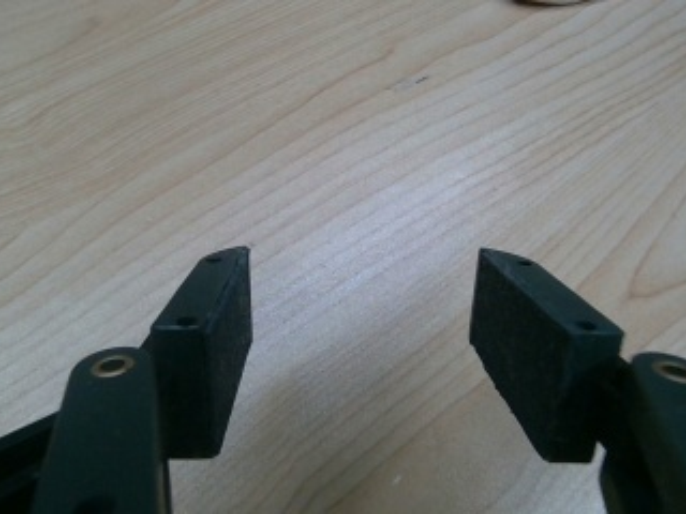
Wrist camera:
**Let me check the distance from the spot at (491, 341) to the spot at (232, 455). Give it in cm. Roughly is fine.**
~7 cm

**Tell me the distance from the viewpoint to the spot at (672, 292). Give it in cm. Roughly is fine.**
~14 cm

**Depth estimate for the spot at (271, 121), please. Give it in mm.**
~173 mm

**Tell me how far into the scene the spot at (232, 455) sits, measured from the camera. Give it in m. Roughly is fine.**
~0.11 m

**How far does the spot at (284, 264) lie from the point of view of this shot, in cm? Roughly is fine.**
~14 cm

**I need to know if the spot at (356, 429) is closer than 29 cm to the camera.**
Yes

